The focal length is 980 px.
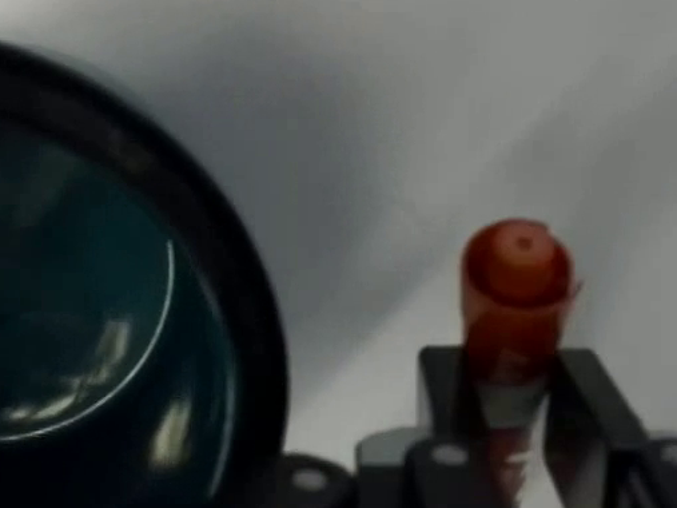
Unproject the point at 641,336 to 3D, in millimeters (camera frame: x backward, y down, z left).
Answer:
(-265, 22, -82)

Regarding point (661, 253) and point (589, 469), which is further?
point (661, 253)

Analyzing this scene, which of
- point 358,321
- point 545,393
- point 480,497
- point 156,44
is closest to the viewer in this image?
point 480,497

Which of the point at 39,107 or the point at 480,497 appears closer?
the point at 480,497

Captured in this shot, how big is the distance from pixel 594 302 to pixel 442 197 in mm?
53

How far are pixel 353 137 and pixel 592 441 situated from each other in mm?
117

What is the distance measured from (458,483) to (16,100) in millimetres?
78

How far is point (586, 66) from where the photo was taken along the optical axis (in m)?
0.244

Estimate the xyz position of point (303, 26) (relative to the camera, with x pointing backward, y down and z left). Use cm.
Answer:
(-22.7, -5.2, 0.8)

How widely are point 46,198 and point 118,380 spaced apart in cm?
4.5

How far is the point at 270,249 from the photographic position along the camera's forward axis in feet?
0.780

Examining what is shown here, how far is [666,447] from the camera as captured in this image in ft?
0.419

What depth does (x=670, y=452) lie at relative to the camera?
127 mm

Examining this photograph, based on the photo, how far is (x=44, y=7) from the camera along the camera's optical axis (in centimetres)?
21.4

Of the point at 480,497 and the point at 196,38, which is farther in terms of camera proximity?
the point at 196,38

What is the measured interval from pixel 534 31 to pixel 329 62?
0.051 m

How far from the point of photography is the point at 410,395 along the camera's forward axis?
0.837 feet

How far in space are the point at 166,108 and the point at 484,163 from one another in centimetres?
7.8

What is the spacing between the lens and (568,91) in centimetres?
24.4

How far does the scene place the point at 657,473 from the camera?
0.122 meters

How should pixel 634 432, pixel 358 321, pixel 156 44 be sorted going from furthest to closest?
pixel 358 321 > pixel 156 44 > pixel 634 432

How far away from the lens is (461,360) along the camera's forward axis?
15.9 cm

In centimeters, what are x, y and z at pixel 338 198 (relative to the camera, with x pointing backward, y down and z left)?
(-23.9, -1.3, 0.0)
